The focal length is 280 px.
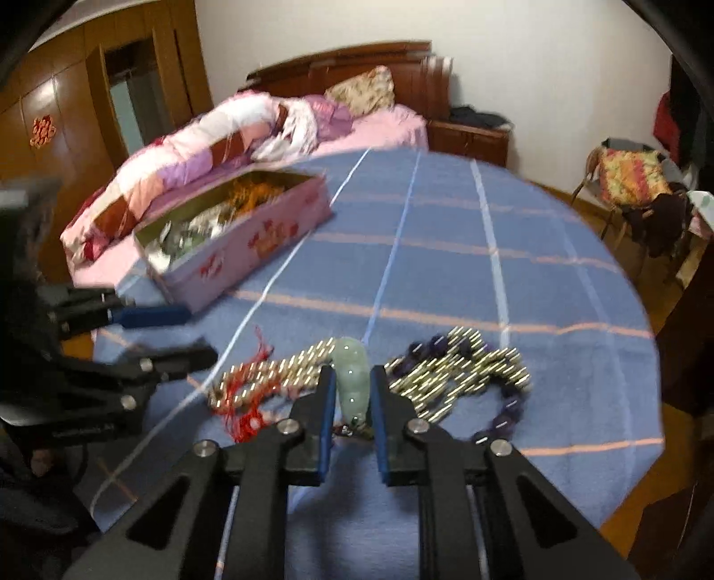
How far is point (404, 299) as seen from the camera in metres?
0.20

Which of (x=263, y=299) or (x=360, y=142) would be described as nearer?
(x=263, y=299)

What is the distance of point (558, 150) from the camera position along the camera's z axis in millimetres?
1280

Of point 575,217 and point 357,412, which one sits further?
point 575,217

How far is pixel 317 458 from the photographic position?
6.8 centimetres

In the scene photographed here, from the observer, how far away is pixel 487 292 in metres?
0.19

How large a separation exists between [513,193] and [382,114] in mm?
1479

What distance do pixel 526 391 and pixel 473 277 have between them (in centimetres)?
10.4

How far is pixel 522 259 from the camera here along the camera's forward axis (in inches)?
8.18

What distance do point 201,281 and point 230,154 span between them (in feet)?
3.26

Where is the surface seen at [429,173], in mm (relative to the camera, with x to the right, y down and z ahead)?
(116, -188, 346)

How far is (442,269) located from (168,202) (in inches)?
40.99

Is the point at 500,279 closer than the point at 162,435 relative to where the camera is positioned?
No

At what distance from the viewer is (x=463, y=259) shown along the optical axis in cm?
21.8

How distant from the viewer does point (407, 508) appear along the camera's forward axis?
3.82 inches

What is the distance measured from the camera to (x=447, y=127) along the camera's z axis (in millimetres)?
1342

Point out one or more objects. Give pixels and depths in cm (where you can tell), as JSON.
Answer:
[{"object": "red cord tassel", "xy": [248, 415]}, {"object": "open pink tin box", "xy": [250, 250], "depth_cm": 23.0}, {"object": "rumpled quilt", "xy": [201, 147], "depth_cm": 81.1}, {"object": "pearl necklace", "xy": [268, 370]}]

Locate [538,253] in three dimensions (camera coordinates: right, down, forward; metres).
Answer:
(0.180, -0.049, 0.210)
